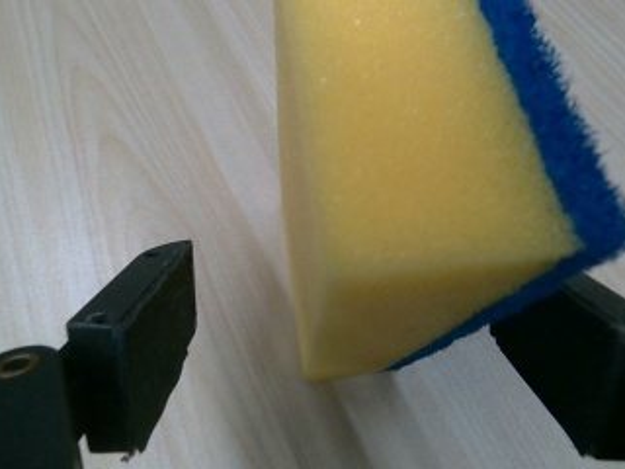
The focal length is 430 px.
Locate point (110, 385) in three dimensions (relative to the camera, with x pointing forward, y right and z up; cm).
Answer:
(6.3, -3.1, -2.3)

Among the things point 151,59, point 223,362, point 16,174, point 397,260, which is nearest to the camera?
point 397,260

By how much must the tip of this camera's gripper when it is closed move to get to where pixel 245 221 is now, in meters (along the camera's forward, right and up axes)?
(0.051, -0.032, 0.011)

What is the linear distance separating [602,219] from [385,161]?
0.076ft

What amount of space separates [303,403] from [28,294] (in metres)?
0.106

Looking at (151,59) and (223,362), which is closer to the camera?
(223,362)

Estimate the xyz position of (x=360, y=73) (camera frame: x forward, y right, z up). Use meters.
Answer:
(0.052, 0.006, 0.020)

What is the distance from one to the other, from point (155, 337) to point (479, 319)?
2.18 inches

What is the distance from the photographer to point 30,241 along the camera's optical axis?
0.158 m

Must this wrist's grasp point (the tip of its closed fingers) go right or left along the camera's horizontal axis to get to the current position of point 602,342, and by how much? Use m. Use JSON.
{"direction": "right", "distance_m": 0.040}

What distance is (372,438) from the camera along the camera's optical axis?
135 millimetres

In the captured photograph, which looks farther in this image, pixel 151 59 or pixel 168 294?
pixel 151 59

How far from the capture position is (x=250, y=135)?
18.0 cm

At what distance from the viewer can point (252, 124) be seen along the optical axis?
0.599ft

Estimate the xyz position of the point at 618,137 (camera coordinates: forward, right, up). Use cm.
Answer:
(18.6, 13.2, 4.2)

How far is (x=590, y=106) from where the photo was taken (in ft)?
0.633

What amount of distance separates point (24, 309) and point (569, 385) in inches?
6.46

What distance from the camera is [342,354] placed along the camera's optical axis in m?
0.097

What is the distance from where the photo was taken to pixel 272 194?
16.9 cm

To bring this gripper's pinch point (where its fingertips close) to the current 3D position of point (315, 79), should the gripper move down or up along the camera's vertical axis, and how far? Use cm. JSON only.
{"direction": "up", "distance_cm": 2.6}

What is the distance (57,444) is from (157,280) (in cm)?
3.4

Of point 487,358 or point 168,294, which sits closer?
point 168,294

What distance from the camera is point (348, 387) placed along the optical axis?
141 millimetres

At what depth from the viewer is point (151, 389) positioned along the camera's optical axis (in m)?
0.073

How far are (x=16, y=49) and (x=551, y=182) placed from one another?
0.777 feet

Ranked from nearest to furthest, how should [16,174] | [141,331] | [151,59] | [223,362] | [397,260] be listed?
[397,260]
[141,331]
[223,362]
[16,174]
[151,59]

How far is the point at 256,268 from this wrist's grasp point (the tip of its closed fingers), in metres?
0.052
